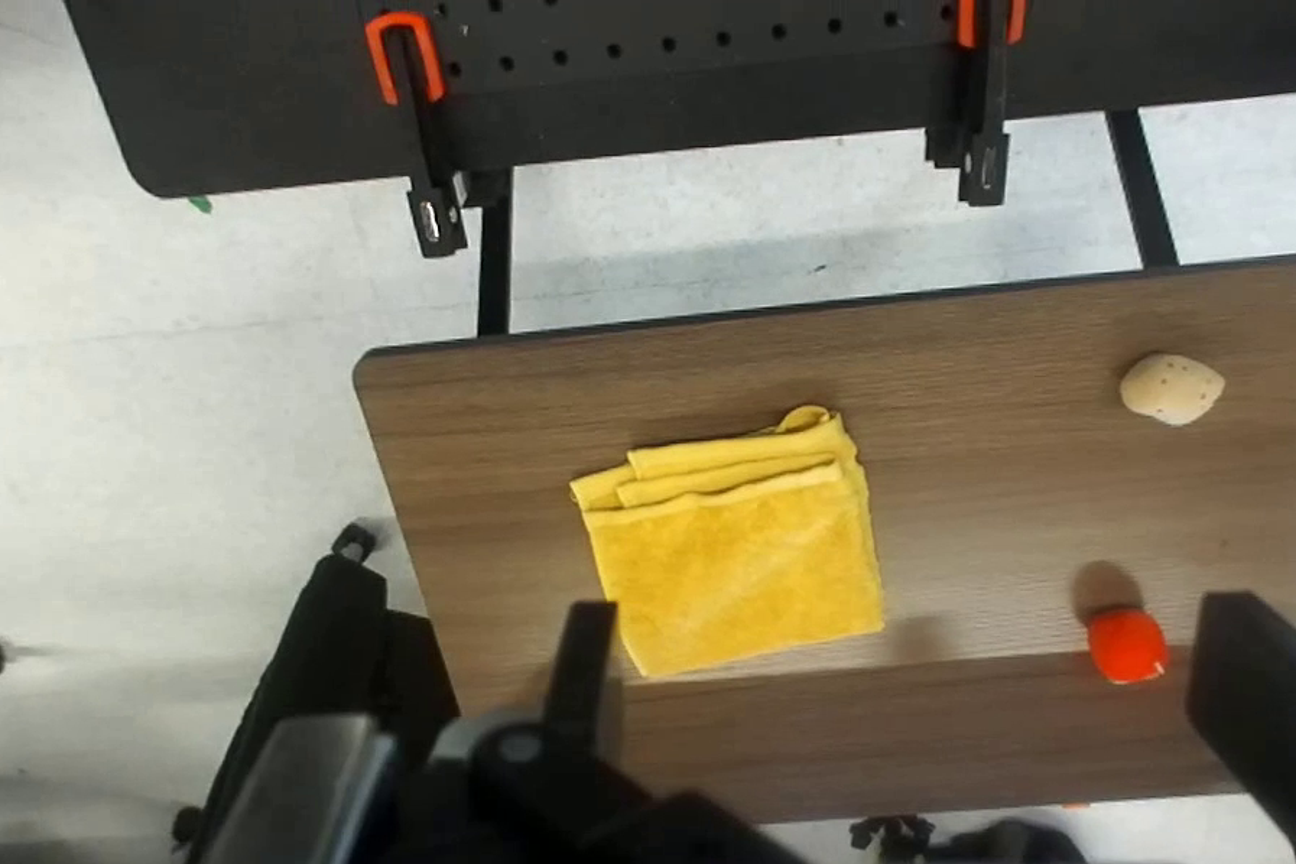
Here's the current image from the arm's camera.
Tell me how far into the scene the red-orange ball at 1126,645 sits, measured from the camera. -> 73.7 centimeters
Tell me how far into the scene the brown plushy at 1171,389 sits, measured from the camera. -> 63.0 centimeters
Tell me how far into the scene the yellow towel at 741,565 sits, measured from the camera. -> 70.8 centimeters
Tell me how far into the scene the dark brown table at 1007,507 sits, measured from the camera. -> 70.8 centimeters
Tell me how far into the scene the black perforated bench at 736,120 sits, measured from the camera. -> 55.0 centimeters
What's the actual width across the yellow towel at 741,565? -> 18.9 centimeters
